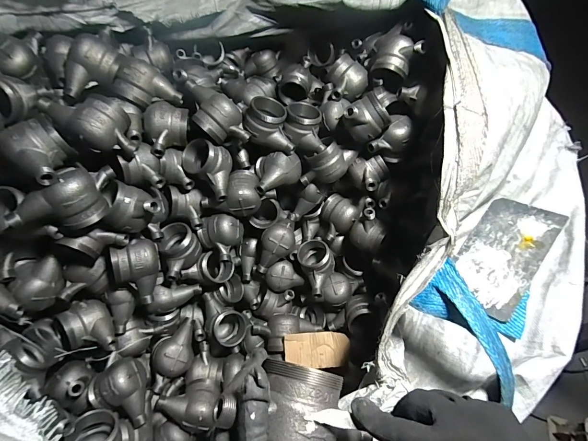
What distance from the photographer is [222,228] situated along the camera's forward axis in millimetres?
694

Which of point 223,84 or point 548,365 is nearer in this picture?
point 548,365

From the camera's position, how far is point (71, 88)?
59.1 cm

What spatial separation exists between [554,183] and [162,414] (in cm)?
92.0

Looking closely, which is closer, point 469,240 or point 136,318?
point 469,240

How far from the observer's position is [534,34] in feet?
2.081

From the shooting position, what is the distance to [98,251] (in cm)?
58.6

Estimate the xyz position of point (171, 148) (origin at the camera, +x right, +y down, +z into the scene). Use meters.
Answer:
(-0.253, -0.149, 0.661)

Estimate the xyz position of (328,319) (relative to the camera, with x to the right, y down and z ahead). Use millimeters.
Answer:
(91, 261, 845)

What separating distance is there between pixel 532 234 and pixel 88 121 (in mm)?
789

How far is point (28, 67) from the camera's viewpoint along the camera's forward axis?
0.598m

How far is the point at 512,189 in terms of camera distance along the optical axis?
63.3 centimetres

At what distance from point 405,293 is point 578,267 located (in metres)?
0.289

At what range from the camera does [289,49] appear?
97.1 cm

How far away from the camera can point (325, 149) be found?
67.9cm

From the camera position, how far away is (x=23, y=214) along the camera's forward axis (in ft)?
1.568

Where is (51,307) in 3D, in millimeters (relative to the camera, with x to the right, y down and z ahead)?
(-469, 167, 614)

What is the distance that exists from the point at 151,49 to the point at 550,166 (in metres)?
0.898

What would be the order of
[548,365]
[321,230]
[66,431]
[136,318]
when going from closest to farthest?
1. [548,365]
2. [66,431]
3. [136,318]
4. [321,230]

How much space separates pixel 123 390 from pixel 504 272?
0.729m

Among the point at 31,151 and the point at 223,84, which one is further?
the point at 223,84

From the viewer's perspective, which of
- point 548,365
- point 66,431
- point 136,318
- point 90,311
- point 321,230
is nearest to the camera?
point 548,365

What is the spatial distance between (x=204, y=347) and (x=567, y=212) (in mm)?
792
